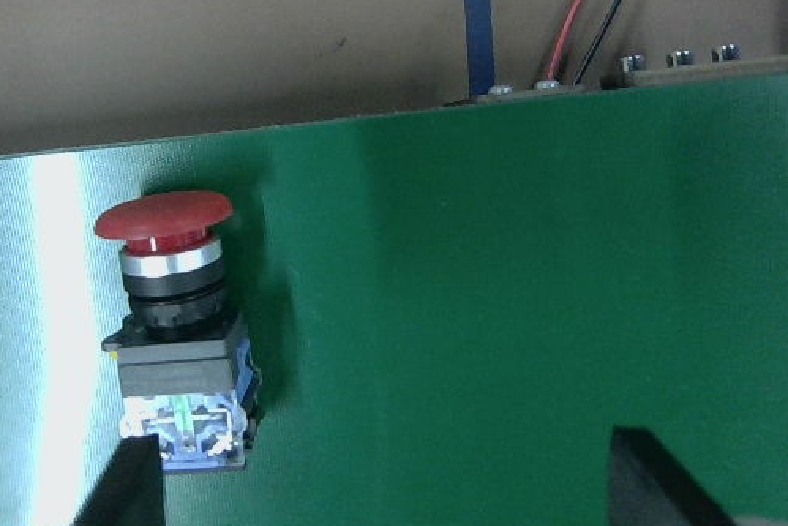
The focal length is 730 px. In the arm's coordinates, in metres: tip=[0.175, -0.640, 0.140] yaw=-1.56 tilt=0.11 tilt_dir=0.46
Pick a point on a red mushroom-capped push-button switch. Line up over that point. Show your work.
Red mushroom-capped push-button switch: pixel (160, 223)
Spot straight below the gripper: (378, 364)
Error right in the picture ≈ -0.061 m
Error up in the picture ≈ 0.048 m
Picture right, in the arm's axes = (cos(yaw), sin(yaw)) = (cos(-1.56), sin(-1.56)) = (0.011, -1.000)
Picture up, in the arm's axes = (-sin(yaw), cos(yaw)) = (1.000, 0.011)
Move = error right × picture right + error up × picture up = -0.061 × (0.011, -1.000) + 0.048 × (1.000, 0.011) = (0.047, 0.062) m
Target = tip + move = (0.175, -0.640) + (0.047, 0.062) = (0.222, -0.578) m
Length of the move = √(0.047² + 0.062²) = 0.078 m
Lined up already (within 0.02 m)? 0.078 ≥ 0.02, so no
